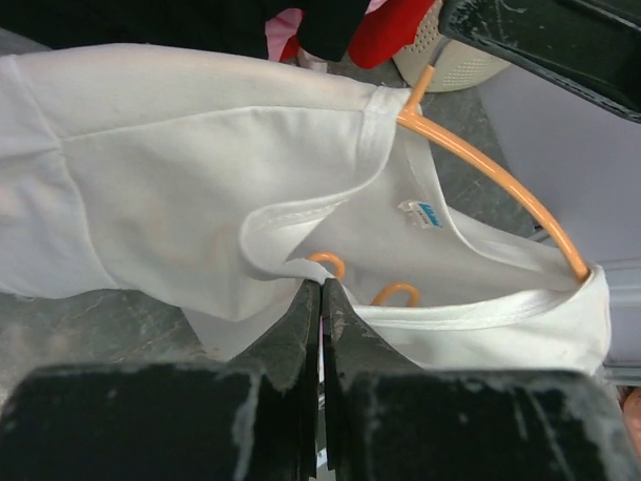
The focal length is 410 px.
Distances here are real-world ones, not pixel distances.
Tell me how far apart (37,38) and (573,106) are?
0.782 m

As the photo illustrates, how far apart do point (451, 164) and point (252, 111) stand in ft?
1.943

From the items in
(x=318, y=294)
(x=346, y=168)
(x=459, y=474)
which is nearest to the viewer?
(x=459, y=474)

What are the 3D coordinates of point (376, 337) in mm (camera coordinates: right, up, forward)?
(13, -22, 92)

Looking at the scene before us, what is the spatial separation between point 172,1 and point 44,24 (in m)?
0.133

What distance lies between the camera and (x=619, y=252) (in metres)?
0.711

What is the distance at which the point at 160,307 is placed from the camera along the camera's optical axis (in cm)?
42.3

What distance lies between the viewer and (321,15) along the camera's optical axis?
0.378m

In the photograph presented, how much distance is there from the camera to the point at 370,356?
3.19 inches

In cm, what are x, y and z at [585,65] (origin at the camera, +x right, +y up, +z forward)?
(9.4, 6.2, 14.2)

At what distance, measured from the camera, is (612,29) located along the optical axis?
5.25 inches

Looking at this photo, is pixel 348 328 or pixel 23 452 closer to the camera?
pixel 23 452

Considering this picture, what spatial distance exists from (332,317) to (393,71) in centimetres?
65.7

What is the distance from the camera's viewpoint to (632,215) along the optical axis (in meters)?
0.680

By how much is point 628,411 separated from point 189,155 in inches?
35.84

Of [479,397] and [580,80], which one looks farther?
[580,80]

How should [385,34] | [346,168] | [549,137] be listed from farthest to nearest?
[549,137]
[385,34]
[346,168]

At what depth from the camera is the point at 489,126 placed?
76.9cm

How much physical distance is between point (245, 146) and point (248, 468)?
14.9cm

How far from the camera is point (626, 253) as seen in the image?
0.700m

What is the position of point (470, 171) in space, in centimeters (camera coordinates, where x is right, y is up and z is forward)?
(26.3, 12.1, 71.1)

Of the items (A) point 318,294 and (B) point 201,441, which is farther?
(A) point 318,294

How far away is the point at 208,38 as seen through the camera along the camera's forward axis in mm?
452
